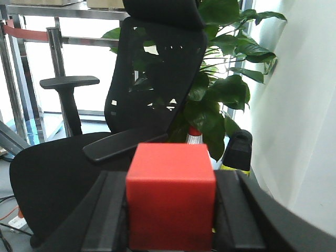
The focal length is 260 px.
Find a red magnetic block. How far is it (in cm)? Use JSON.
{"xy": [170, 197], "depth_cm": 8.6}
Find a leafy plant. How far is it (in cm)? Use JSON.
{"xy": [225, 89], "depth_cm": 106.9}
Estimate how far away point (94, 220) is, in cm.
7.4
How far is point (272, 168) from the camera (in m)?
1.188
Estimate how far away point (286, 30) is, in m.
1.201
